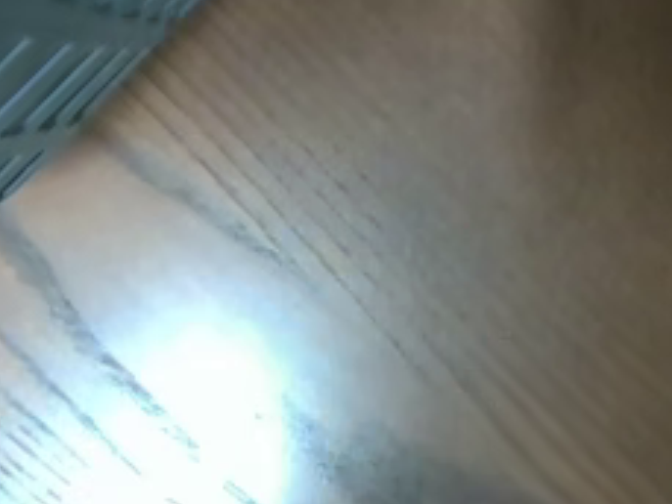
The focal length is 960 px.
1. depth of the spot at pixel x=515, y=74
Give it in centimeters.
29.8 cm.
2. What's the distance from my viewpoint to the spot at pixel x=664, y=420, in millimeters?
305 mm.
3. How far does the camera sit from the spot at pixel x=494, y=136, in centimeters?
30.0 cm.
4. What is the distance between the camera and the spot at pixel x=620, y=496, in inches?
12.2 in.
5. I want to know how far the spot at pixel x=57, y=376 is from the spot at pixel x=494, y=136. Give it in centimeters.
16.2 cm.
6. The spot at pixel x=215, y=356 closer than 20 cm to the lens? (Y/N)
N.
